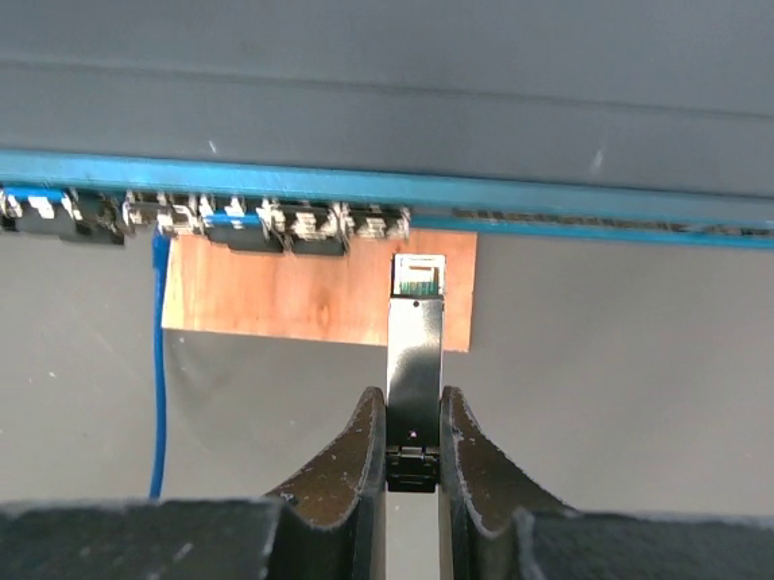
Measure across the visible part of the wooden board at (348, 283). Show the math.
Real size ≈ 22.1 cm
Edges: (169, 271), (473, 293)
Apparent size = sqrt((473 - 169)^2 + (293 - 271)^2) = 305 px
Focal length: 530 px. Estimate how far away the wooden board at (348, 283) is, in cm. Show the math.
Depth = focal length * real size / apparent size = 530 * 22.1 / 305 = 38.4 cm
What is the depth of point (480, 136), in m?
0.100
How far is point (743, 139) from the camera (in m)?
0.103
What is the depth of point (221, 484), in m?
0.383
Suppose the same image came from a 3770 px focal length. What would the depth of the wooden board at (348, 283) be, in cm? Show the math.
Depth = focal length * real size / apparent size = 3770 * 22.1 / 305 = 273.2 cm
